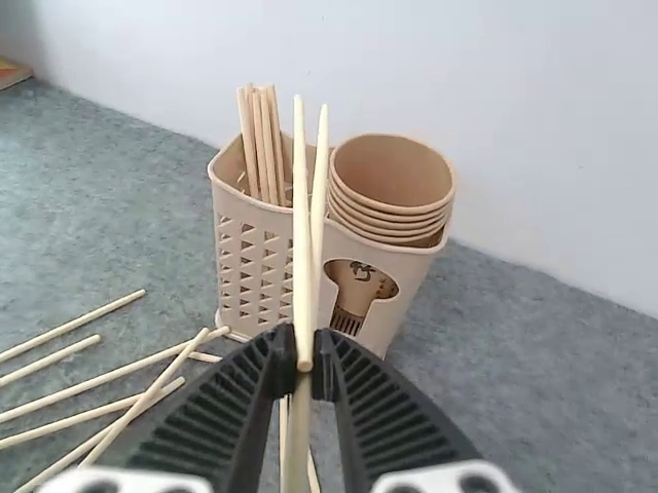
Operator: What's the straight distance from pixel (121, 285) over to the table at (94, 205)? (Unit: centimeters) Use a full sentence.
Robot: The segment joining pixel (121, 285) and the table at (94, 205) has a length of 10.4 cm.
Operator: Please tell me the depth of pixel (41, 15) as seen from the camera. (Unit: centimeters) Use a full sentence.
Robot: Pixel (41, 15) lies at roughly 50.6 cm from the camera.
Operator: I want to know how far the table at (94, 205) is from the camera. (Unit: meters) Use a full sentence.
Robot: The depth of the table at (94, 205) is 0.450 m.
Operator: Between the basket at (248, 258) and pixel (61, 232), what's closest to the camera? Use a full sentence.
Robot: Weighing the basket at (248, 258) against pixel (61, 232) for camera distance, the nearer is the basket at (248, 258).
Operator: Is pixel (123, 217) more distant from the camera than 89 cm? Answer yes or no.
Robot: No.
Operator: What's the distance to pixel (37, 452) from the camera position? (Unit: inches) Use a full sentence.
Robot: Looking through the camera, pixel (37, 452) is about 11.8 in away.
